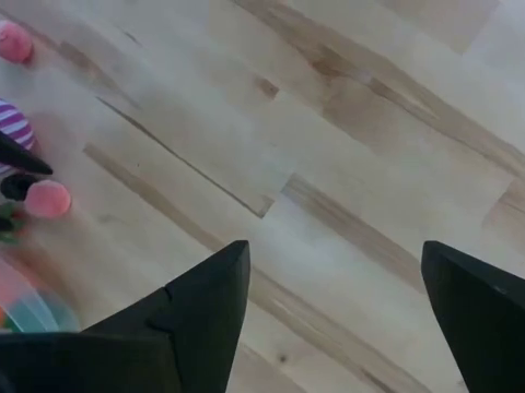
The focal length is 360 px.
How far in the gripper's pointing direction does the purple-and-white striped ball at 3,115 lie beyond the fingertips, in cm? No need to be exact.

17 cm.

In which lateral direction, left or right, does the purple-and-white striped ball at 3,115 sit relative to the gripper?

Left.

